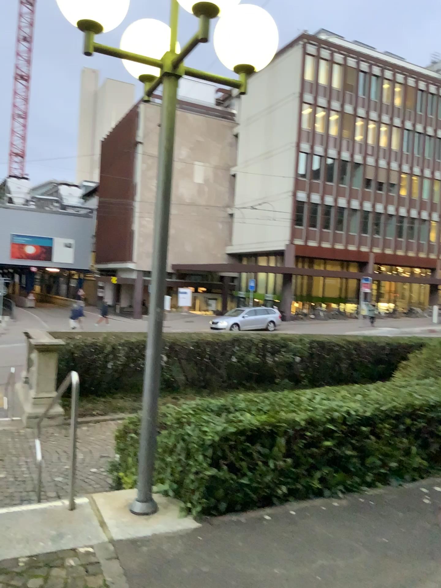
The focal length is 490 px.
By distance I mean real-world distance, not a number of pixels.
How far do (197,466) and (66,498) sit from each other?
1001mm

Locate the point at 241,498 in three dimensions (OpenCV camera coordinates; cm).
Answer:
(16, 157, 363)

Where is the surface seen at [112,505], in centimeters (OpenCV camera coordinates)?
(-79, 160, 358)

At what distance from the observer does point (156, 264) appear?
342 cm

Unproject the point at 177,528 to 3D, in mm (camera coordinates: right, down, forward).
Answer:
(-292, 1644, 3338)

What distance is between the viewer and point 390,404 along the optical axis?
455 centimetres

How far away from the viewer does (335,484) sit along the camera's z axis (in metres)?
4.08

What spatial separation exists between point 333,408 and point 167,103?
2.90 meters

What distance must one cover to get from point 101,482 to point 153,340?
1.39 metres

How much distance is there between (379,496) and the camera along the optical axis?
412 centimetres

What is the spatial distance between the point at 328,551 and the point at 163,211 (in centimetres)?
255

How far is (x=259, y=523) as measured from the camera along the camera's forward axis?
3494 mm

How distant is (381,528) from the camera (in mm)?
3590

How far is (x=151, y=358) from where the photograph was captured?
11.4 ft

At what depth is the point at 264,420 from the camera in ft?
13.0

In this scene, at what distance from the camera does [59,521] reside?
3.30 m
